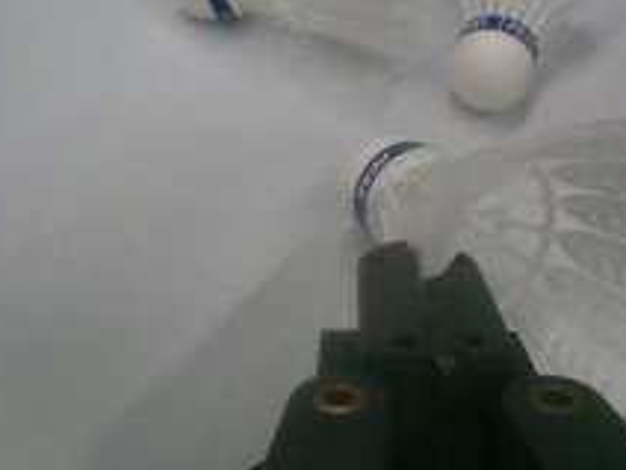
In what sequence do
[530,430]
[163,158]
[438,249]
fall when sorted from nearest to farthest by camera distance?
[530,430], [438,249], [163,158]

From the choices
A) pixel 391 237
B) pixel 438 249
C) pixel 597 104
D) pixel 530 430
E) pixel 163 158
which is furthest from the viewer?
pixel 597 104

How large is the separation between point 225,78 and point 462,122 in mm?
77

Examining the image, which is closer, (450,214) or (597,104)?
(450,214)

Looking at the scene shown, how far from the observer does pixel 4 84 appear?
202 millimetres

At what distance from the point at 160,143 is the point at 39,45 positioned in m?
0.062

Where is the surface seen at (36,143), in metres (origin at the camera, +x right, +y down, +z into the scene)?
(-0.078, -0.026, 0.186)

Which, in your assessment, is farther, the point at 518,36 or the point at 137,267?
the point at 518,36

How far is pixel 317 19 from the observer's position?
0.674 feet

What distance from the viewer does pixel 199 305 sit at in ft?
0.507

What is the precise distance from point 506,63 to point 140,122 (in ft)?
0.364

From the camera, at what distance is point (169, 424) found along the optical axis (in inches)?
5.31

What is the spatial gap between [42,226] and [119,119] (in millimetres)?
44

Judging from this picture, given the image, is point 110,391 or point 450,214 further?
point 110,391

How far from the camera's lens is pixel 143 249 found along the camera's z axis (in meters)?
0.164

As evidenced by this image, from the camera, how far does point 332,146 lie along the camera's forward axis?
19.4 centimetres

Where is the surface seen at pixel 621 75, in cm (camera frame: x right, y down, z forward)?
(11.3, -5.8, 23.0)

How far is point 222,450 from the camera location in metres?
0.132

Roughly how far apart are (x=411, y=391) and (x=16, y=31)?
0.200 metres

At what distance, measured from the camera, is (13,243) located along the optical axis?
0.163 meters

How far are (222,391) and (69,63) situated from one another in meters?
0.127

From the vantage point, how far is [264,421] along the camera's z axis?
13.7 cm

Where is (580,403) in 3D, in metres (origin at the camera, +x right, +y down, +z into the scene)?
(0.029, 0.018, 0.067)
